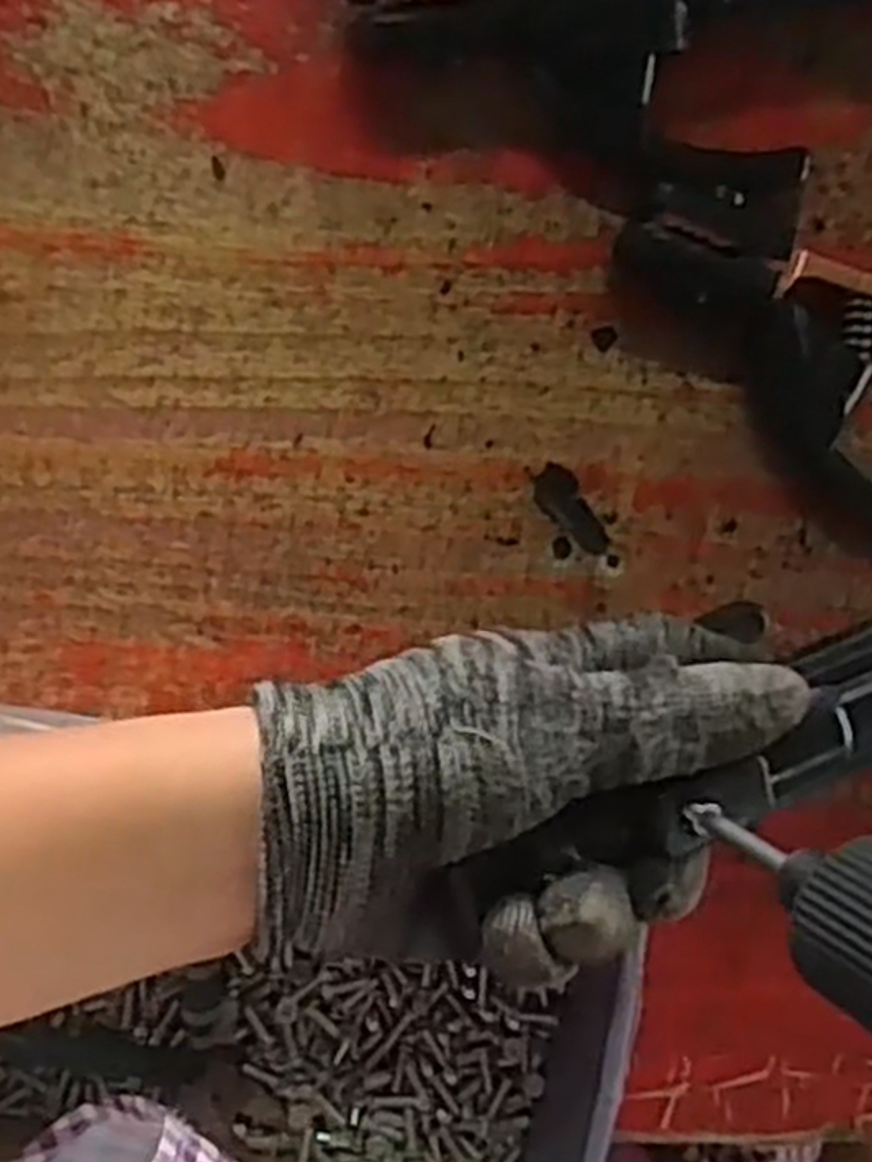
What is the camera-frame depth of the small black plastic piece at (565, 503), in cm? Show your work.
Edges: (542, 468), (601, 557)
Real span across the line of sight: about 3.1 cm
Span in pixels = sqrt((601 - 542)^2 + (557 - 468)^2) = 107 px
Focal length: about 1210 px
Distance from the camera = focal length * real span / span in pixels = 1210 * 3.1 / 107 = 35.1 cm
